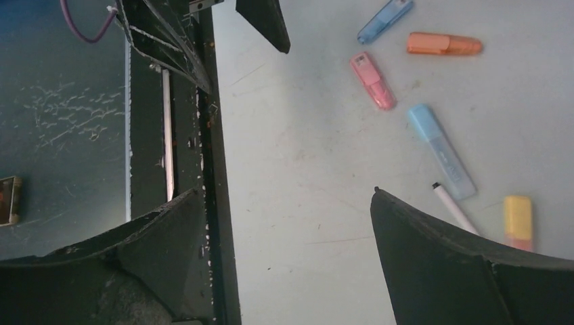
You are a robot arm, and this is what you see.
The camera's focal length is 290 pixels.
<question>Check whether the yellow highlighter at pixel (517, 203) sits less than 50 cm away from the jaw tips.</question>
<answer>yes</answer>
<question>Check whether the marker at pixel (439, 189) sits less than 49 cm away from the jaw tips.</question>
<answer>yes</answer>
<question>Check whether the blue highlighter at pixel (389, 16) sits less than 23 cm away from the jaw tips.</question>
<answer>no</answer>
